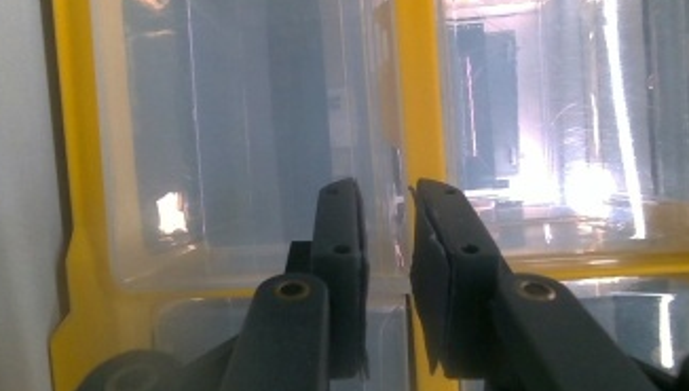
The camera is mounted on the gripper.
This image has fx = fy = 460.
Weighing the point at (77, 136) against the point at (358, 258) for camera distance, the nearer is the point at (358, 258).
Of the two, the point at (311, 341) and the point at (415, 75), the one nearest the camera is the point at (311, 341).
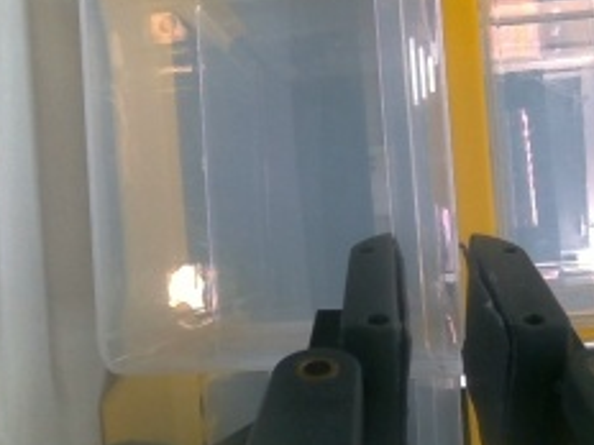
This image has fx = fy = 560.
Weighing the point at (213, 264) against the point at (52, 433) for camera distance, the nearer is the point at (52, 433).
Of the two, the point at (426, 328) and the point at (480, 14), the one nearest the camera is the point at (426, 328).
